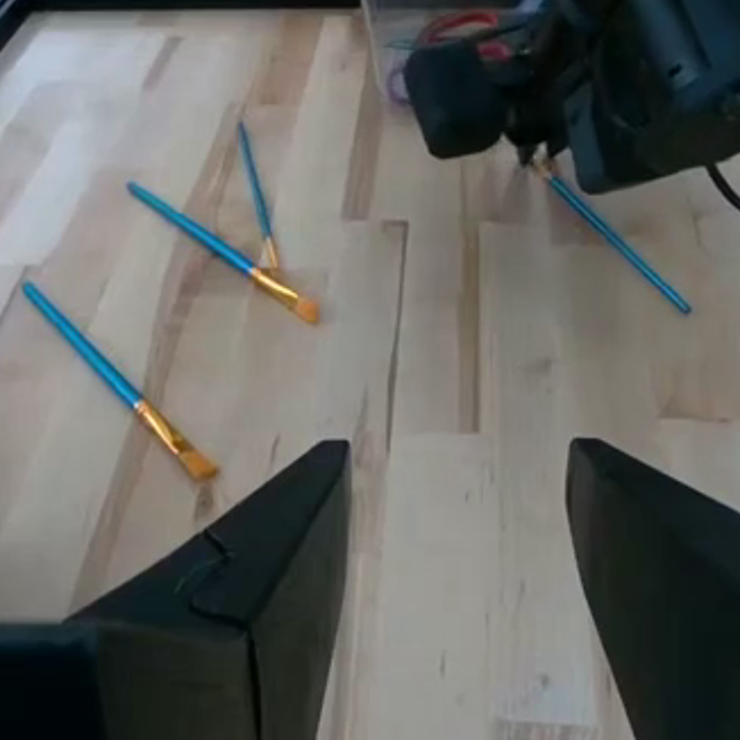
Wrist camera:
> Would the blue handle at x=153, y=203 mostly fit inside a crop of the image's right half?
No.
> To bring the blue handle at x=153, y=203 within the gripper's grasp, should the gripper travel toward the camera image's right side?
No.
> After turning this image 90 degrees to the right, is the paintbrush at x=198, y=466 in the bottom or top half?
Top.
